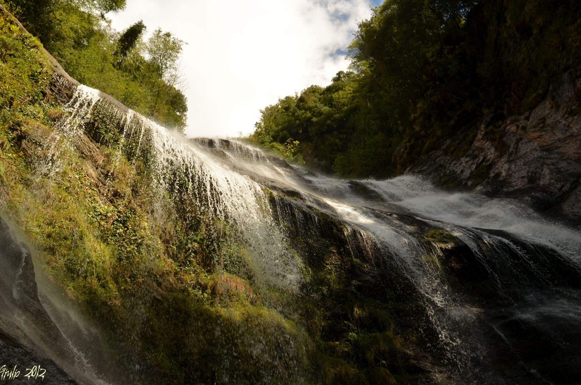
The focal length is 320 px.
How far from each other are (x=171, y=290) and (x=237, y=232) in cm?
204

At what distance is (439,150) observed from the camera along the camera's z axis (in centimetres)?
1653

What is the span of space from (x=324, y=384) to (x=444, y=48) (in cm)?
1614

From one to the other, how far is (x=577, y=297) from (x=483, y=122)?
932 cm

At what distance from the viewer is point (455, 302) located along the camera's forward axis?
7.40m

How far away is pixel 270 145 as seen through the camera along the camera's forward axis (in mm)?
31059

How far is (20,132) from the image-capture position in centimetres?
583

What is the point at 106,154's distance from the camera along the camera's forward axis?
7.02 m

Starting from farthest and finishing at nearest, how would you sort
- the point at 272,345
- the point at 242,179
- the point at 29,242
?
the point at 242,179, the point at 272,345, the point at 29,242

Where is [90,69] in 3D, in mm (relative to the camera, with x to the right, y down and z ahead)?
(-7608, -4667, 12285)

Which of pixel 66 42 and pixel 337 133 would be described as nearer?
pixel 66 42

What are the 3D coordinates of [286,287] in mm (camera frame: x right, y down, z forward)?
(-81, 2082, 7065)

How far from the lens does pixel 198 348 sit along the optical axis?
5.37 m

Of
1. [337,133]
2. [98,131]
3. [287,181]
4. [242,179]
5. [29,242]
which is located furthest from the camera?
[337,133]

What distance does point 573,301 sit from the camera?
7.04 meters

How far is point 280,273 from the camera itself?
7.25 metres

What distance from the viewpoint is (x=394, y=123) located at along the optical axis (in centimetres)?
2225

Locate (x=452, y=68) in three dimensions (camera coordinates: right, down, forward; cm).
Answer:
(766, -589, 1554)

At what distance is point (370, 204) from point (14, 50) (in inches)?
464

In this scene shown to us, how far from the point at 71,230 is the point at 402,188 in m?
13.6

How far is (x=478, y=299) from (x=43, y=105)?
10277 mm

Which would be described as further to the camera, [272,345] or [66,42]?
[66,42]
